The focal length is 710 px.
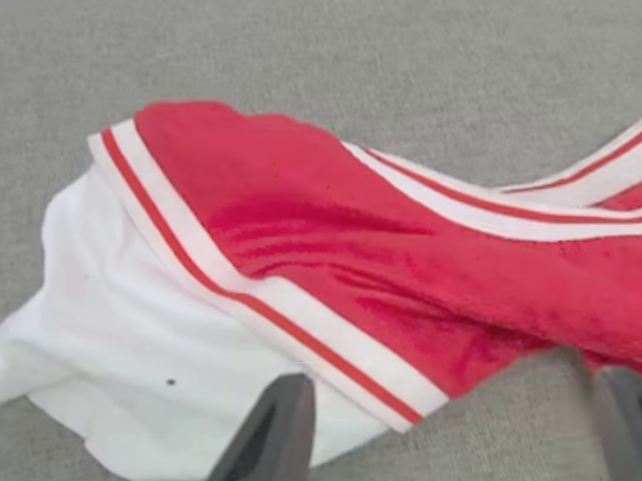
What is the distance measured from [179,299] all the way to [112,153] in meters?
0.056

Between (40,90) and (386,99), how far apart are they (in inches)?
6.13

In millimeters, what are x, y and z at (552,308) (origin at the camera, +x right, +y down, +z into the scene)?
(74, 22, 218)

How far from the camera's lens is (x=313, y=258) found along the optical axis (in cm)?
23.5

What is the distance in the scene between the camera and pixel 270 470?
87 millimetres

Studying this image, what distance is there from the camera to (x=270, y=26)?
0.361m

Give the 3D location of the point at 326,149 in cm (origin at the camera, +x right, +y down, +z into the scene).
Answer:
(0.2, -3.1, 24.9)

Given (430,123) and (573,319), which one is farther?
(430,123)

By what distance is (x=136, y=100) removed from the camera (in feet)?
1.106

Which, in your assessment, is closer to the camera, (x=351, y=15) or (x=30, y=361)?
(x=30, y=361)

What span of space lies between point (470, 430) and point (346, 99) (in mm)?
163

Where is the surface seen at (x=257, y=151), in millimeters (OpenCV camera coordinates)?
(-20, -30, 245)

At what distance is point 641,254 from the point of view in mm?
237

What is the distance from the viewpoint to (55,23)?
379 mm

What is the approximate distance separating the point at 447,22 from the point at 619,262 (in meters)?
0.170

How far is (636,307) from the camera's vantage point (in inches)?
8.39

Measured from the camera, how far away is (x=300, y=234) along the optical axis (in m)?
0.239

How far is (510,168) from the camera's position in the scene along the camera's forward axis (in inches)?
11.33

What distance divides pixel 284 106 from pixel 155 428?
0.154 metres

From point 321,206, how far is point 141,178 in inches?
2.32

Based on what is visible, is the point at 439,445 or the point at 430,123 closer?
the point at 439,445
